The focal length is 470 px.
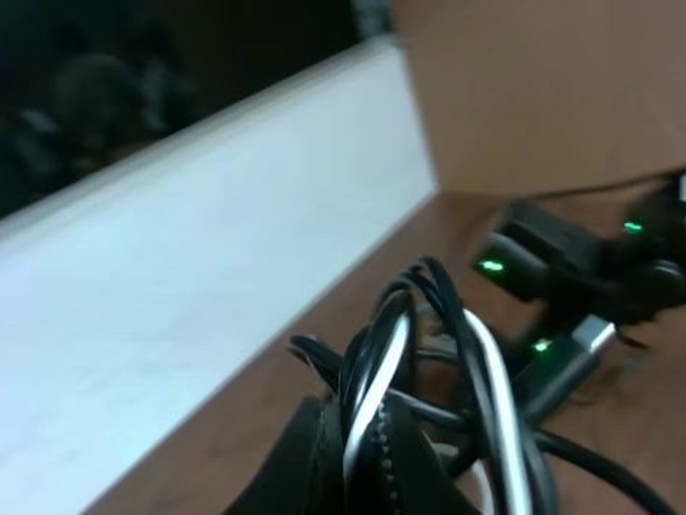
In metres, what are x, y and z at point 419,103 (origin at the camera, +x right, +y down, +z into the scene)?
(0.175, -0.352, 1.057)

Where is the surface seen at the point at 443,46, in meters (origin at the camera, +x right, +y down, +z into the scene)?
(0.206, -0.430, 0.938)

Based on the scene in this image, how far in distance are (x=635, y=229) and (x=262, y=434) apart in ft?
1.814

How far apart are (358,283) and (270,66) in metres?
0.457

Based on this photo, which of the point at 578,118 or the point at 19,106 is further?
the point at 578,118

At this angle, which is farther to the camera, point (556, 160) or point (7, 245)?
point (556, 160)

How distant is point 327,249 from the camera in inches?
36.14

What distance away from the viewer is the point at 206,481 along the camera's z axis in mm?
628

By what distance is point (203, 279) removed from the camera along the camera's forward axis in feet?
2.404

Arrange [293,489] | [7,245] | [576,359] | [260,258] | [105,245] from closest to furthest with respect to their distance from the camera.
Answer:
[293,489] < [576,359] < [7,245] < [105,245] < [260,258]

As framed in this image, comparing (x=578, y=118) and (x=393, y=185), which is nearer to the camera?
(x=578, y=118)

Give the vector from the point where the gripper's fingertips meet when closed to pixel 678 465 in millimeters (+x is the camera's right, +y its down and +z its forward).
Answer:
(343, 180, 369)

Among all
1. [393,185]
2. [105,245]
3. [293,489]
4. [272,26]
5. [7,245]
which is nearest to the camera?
[293,489]

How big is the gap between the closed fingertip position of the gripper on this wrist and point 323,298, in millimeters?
825

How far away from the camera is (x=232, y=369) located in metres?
0.791

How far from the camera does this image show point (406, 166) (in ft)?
3.490

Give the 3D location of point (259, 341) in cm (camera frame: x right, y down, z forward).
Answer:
(-14.8, 14.8, 82.7)

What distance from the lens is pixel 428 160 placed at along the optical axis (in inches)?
44.14

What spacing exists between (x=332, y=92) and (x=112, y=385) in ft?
2.029

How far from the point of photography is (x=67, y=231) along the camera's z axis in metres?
0.590

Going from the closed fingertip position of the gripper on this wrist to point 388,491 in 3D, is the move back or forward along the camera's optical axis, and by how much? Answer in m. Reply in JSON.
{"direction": "back", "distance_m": 0.031}

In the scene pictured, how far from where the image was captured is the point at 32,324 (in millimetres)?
574

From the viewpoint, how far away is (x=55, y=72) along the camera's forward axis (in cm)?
65.9

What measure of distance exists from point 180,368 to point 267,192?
0.318m

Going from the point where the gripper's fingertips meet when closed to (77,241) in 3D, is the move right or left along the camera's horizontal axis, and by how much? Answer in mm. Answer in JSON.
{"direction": "left", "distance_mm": 341}

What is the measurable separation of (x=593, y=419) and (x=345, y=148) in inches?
24.74

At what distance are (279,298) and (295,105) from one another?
344 mm
